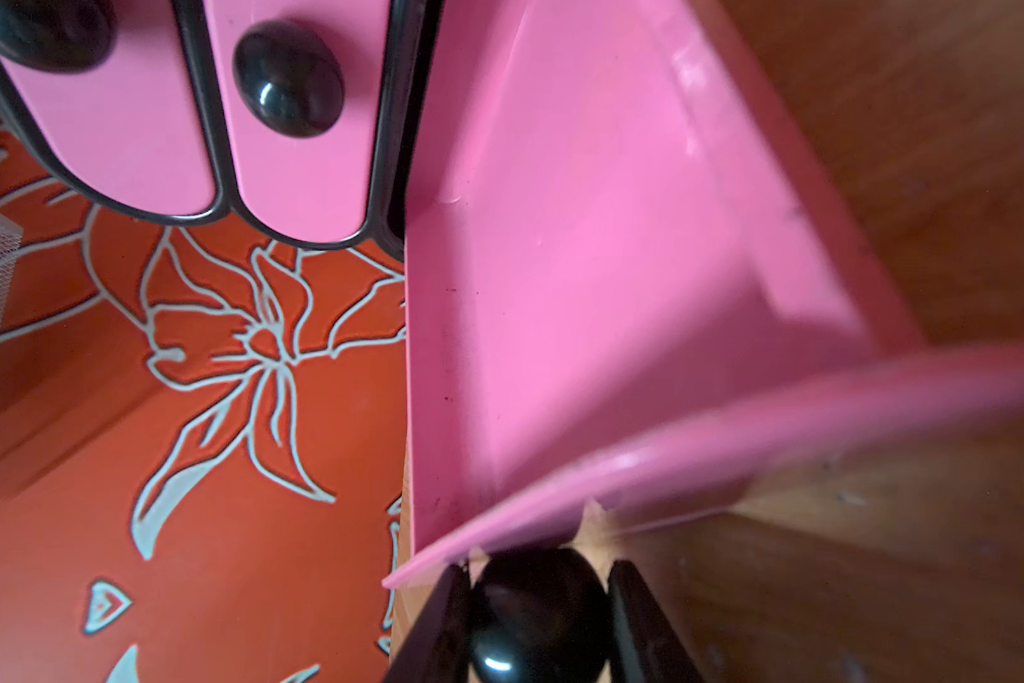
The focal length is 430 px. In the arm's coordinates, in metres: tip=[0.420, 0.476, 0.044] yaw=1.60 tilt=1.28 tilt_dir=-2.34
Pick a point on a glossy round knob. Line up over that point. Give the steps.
Glossy round knob: at (541, 611)
Where the gripper would land: (541, 588)
Offset right in the image ≈ 0.012 m
Offset up in the image ≈ -0.001 m
Image right, in the arm's axes = (cos(yaw), sin(yaw)) = (cos(1.60), sin(1.60)) = (-0.029, 1.000)
Image up, in the arm's axes = (-sin(yaw), cos(yaw)) = (-1.000, -0.029)
Move = offset right · image right + offset up · image up = 0.012 · (-0.029, 1.000) + (-0.001) · (-1.000, -0.029) = (0.001, 0.012) m
New position = tip + move = (0.420, 0.476) + (0.001, 0.012) = (0.421, 0.488) m
Length of the move = √(0.001² + 0.012²) = 0.012 m
Lined up to begin with (within 0.02 m)? 0.012 < 0.02, so yes
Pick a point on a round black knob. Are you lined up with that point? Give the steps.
Round black knob: at (286, 70)
Where the gripper would land: (541, 588)
Offset right in the image ≈ -0.018 m
Offset up in the image ≈ 0.124 m
Image right, in the arm's axes = (cos(yaw), sin(yaw)) = (cos(1.60), sin(1.60)) = (-0.029, 1.000)
Image up, in the arm's axes = (-sin(yaw), cos(yaw)) = (-1.000, -0.029)
Move = offset right · image right + offset up · image up = -0.018 · (-0.029, 1.000) + 0.124 · (-1.000, -0.029) = (-0.123, -0.022) m
New position = tip + move = (0.420, 0.476) + (-0.123, -0.022) = (0.297, 0.454) m
Length of the move = √((-0.123)² + (-0.022)²) = 0.125 m
Lined up (within 0.02 m)? 0.125 ≥ 0.02, so no
